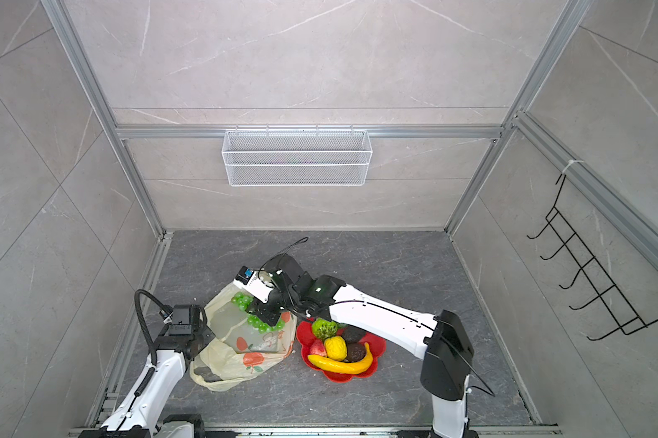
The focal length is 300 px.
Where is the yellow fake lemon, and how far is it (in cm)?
(335, 347), 85.8 cm
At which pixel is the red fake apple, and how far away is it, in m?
(317, 348), 0.863 m
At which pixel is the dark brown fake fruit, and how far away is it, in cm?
(355, 352), 85.2 cm
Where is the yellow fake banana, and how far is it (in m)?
(353, 368), 0.812 m
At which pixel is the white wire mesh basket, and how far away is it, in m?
(267, 155), 0.921 m
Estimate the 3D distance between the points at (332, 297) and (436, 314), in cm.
59.1
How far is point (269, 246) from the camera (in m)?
1.18
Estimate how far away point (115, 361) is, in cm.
94.5
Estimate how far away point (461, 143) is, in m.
0.99
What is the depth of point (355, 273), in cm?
110.2
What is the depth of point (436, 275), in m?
1.10
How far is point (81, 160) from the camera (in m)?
0.81
